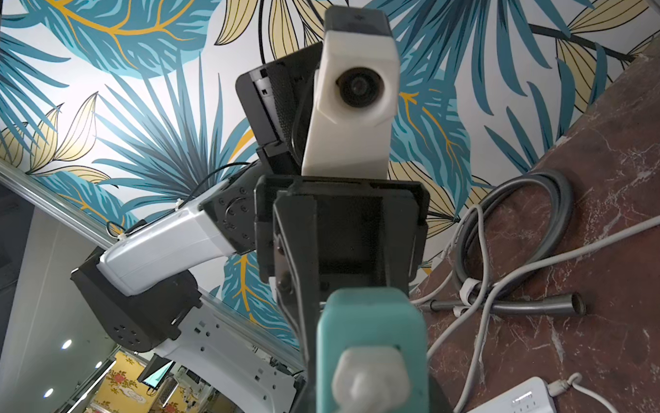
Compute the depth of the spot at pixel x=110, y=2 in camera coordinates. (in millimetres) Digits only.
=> 635
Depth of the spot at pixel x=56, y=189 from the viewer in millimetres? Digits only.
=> 845
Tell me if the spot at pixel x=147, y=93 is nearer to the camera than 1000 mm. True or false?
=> True
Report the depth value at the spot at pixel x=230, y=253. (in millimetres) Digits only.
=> 322
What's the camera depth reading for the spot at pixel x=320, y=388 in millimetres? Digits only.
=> 74
